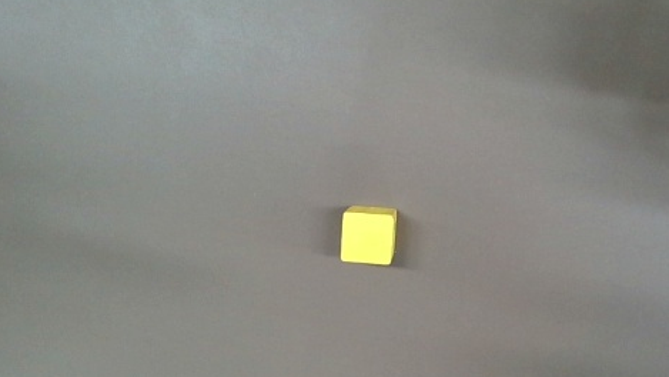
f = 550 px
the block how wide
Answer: 2.0 in
